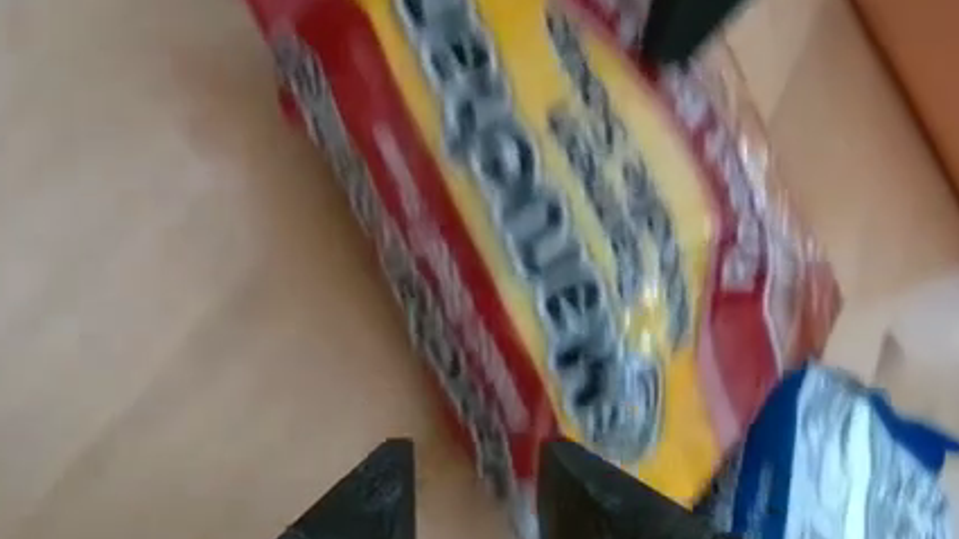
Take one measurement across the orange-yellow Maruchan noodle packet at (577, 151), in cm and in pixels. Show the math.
Actual size ≈ 6.8 cm
Edges: (381, 258), (685, 93)
Size in the image = √((685 − 381)² + (258 − 93)²) = 346 px
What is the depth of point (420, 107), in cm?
12.2
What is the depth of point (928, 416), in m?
0.283
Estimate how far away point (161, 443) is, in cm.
11.9
